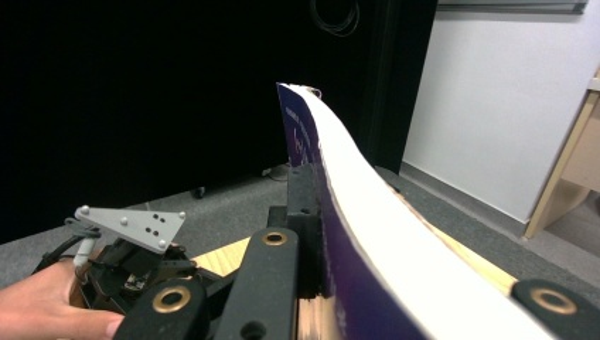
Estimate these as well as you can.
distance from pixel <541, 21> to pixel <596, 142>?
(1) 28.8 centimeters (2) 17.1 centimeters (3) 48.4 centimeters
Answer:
3
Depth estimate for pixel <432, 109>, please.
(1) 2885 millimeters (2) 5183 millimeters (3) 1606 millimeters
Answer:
3
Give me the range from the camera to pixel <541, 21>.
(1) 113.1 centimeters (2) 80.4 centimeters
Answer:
1
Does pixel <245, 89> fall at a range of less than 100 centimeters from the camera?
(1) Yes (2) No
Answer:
2
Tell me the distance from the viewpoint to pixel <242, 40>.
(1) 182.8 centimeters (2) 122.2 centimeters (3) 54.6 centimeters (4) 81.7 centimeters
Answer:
2
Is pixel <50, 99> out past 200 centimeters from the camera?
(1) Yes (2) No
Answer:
2
